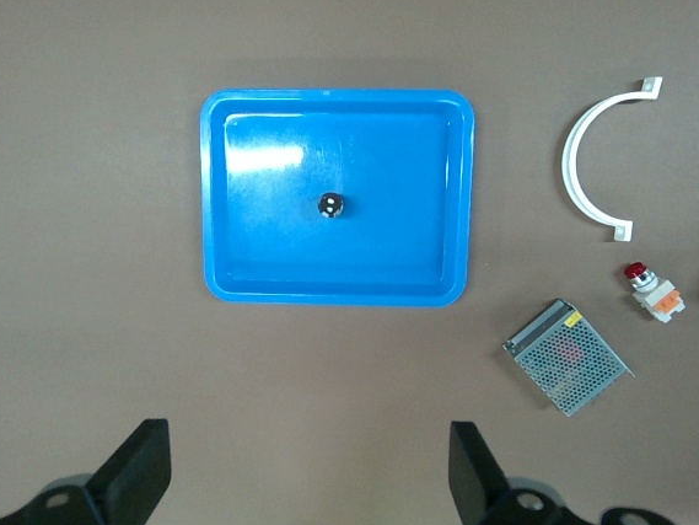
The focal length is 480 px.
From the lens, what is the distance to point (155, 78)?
598mm

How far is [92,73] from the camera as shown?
598 millimetres

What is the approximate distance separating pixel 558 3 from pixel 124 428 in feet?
2.632

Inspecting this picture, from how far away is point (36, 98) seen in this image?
1.983 ft

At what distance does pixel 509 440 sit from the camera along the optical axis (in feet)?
2.180

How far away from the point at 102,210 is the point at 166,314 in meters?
0.161

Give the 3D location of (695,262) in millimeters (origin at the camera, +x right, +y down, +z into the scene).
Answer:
(450, 0, 623)

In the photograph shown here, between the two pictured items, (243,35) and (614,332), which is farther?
(614,332)

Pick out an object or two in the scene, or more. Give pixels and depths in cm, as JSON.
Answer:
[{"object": "tray", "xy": [215, 202], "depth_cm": 60.8}]

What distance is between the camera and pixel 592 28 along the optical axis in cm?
58.3

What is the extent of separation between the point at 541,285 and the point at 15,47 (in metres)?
0.745

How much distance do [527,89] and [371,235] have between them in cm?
26.5

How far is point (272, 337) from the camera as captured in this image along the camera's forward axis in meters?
0.647

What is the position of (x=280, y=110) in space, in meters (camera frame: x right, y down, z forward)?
(-0.086, -0.190, 0.595)

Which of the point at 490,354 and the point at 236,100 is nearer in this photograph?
the point at 236,100

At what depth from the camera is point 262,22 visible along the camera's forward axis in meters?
0.587

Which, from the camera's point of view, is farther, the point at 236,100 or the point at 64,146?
the point at 64,146

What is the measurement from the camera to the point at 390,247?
2.054 ft
